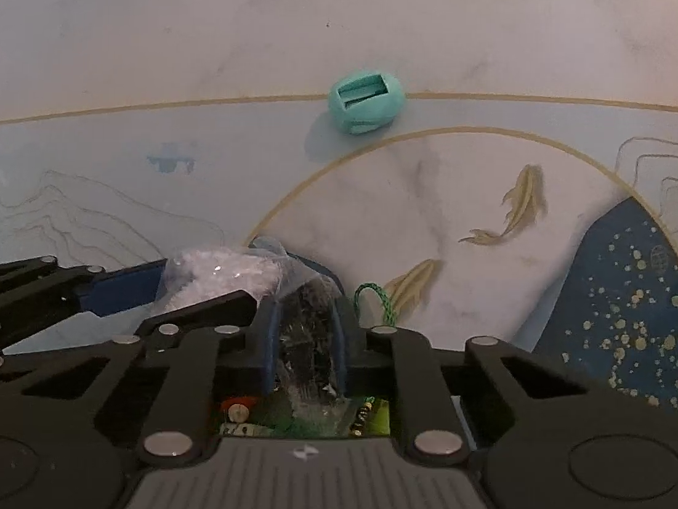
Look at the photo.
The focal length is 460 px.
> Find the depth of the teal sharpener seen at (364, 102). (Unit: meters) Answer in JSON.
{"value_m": 0.222}
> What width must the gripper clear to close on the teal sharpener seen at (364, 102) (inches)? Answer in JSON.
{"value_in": 1.5}
